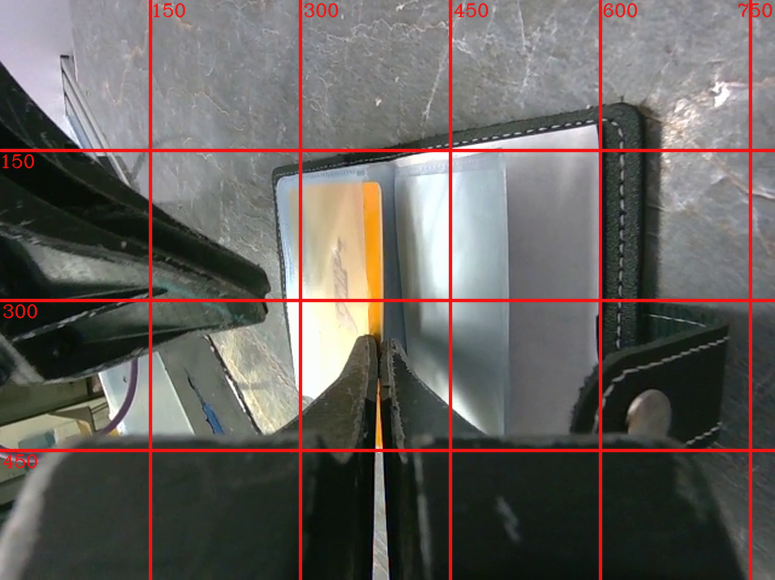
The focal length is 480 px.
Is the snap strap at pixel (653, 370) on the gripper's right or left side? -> That's right.
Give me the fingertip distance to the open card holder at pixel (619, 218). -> It measures 3.1 inches.
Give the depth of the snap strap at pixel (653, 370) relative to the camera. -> Maybe 3.1 inches.
